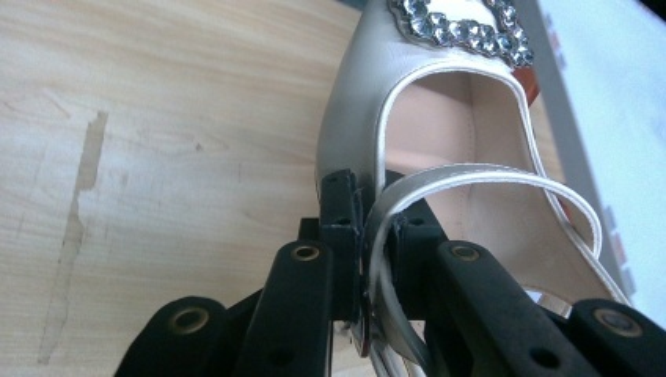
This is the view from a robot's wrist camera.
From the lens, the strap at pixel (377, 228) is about 9cm away.
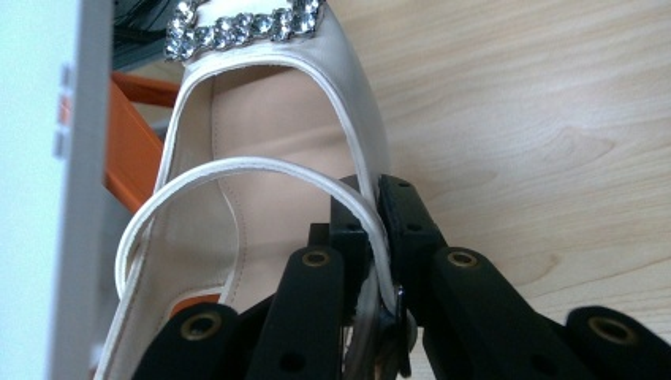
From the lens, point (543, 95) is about 22cm away.
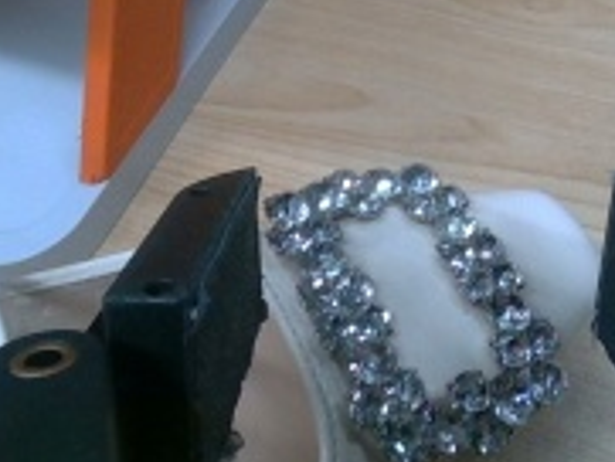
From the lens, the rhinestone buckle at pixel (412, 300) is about 13cm away.
